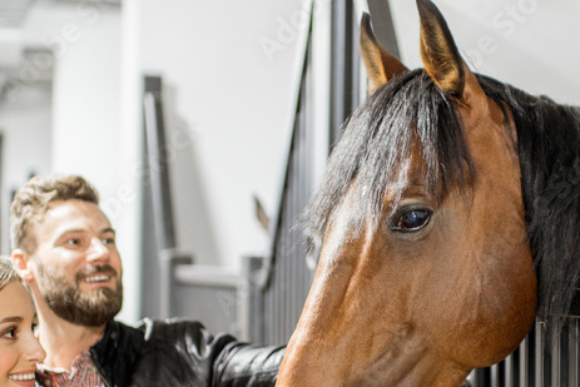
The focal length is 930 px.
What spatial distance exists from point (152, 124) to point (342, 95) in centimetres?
245

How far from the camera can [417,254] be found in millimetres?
1170

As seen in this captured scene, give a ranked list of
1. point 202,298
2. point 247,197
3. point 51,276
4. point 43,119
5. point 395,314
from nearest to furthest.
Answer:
point 395,314
point 51,276
point 202,298
point 247,197
point 43,119

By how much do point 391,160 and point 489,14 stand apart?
1258 mm

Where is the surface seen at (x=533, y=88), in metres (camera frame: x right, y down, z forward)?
(0.62, -0.27, 2.36)

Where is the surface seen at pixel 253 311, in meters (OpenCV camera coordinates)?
(-0.10, 0.34, 2.69)

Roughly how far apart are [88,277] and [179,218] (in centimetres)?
289

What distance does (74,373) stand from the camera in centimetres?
179

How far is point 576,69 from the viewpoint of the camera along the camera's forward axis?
241cm

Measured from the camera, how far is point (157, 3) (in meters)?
4.61

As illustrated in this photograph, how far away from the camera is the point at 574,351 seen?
1242 millimetres

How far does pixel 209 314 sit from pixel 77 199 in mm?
1490

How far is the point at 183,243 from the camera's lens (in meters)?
4.69

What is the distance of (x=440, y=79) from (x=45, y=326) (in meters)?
1.03

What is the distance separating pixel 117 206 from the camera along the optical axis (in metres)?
5.26

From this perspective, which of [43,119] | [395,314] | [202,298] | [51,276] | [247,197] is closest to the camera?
[395,314]

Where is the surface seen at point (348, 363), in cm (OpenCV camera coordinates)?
(7, 21, 114)

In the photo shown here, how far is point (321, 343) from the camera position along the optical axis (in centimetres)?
115

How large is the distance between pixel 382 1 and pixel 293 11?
2766 millimetres

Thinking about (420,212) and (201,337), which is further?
(201,337)

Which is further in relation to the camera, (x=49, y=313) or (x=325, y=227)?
(x=49, y=313)

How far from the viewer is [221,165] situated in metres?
4.63

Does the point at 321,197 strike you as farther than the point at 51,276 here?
No
